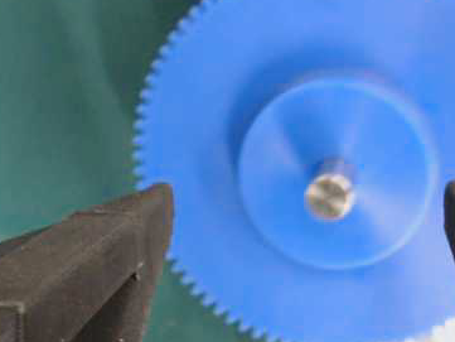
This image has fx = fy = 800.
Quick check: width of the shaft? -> 0.5 in
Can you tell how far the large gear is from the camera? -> 8.8 in
